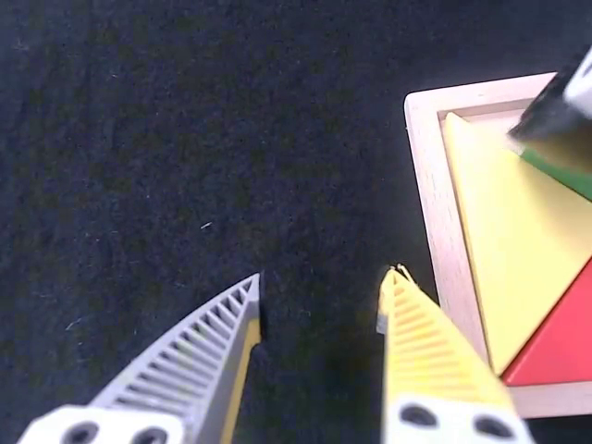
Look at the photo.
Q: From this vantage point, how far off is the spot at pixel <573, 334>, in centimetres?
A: 13.3 centimetres
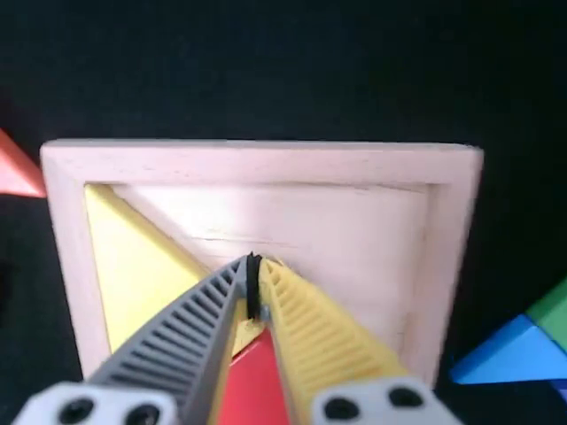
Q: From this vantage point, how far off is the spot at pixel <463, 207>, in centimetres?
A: 11.8 centimetres
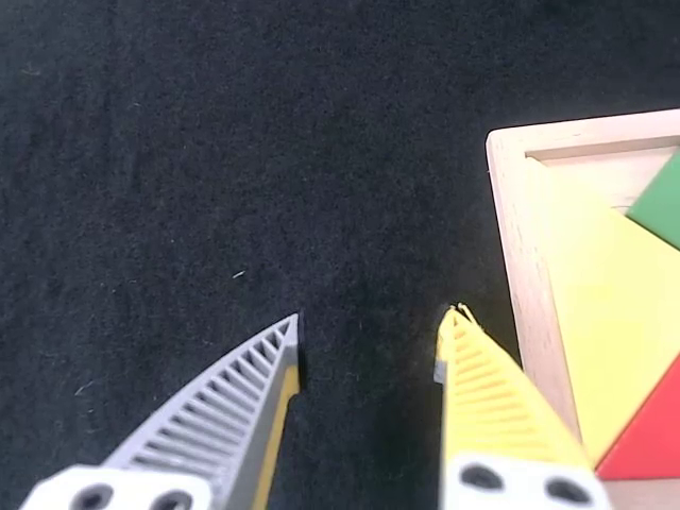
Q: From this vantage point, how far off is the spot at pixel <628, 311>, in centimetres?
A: 14.3 centimetres
